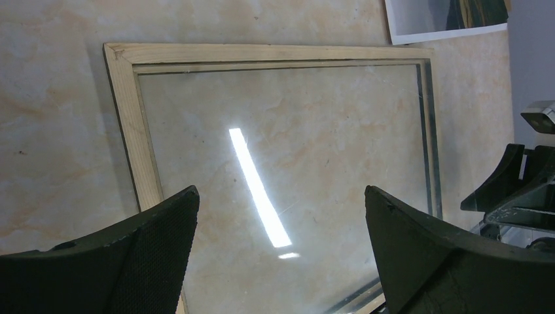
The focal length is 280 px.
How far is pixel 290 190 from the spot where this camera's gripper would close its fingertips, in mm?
165

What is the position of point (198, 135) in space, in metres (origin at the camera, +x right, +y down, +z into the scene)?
(-0.075, -0.019, 0.255)

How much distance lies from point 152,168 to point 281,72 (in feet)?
0.532

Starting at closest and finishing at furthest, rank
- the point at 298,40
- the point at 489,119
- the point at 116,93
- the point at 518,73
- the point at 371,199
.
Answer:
1. the point at 371,199
2. the point at 116,93
3. the point at 298,40
4. the point at 489,119
5. the point at 518,73

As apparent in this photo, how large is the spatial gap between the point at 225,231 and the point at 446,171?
414 millimetres

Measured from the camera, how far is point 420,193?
1.491ft

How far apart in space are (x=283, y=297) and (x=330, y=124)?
207 mm

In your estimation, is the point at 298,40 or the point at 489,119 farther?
the point at 489,119

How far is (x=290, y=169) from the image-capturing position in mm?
312

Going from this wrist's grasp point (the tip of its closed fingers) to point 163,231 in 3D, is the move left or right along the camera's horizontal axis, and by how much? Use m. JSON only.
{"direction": "left", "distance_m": 0.044}

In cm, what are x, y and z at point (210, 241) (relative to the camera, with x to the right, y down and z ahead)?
(-6.7, 8.0, 26.5)

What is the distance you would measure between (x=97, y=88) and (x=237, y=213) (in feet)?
0.521

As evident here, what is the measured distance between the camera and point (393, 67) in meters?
0.403

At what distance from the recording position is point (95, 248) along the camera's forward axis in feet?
0.231

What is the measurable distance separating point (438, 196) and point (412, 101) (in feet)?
0.574

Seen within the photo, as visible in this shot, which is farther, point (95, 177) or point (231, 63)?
point (231, 63)

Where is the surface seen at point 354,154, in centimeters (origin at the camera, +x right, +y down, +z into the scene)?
(9.4, -0.3, 36.7)

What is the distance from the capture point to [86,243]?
76 millimetres

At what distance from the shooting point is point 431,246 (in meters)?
0.082

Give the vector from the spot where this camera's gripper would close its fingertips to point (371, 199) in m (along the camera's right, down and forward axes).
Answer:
(0.043, 0.001, -0.012)

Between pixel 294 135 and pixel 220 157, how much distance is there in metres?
0.089

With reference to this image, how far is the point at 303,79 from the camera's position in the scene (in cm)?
31.7

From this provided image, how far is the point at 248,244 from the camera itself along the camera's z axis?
0.287m

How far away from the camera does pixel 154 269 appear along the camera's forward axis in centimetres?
9.6

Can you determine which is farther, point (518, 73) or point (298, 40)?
point (518, 73)

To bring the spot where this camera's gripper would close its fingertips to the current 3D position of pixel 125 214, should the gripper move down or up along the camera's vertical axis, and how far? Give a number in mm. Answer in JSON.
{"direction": "down", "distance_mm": 27}

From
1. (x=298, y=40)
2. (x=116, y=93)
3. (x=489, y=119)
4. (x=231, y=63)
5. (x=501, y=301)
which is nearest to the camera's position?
(x=501, y=301)
